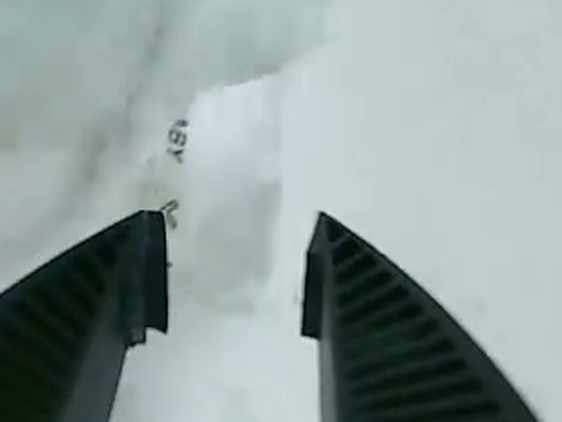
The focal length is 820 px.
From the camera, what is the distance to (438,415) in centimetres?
9.2

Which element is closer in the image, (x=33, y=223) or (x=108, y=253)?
(x=108, y=253)

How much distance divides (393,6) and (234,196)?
5.0cm

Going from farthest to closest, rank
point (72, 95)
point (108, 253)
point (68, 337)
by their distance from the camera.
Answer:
point (72, 95) > point (108, 253) > point (68, 337)

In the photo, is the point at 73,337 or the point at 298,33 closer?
the point at 73,337

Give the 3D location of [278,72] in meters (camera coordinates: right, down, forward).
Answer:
(0.000, -0.028, 0.163)

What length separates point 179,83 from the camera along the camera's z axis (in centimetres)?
16.1

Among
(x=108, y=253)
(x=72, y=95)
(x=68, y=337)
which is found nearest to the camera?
(x=68, y=337)

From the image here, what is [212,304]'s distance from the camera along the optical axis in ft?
0.58

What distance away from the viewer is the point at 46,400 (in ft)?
0.30

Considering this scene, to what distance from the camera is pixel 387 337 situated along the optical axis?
0.10 meters

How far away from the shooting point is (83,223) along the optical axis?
0.17 metres

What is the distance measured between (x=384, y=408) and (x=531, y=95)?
9.9 centimetres

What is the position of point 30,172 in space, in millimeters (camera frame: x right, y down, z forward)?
(-50, -8, 163)

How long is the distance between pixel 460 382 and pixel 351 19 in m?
0.09

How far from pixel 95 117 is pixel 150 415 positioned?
67mm

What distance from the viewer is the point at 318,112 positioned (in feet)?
0.55

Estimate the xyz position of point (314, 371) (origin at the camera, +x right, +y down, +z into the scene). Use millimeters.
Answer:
(7, 34, 184)

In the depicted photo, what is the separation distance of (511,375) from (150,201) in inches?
3.49

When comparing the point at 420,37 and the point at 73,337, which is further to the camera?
the point at 420,37

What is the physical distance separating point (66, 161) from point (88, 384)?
0.230ft

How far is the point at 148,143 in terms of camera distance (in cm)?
16.4

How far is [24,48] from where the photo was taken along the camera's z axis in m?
0.15
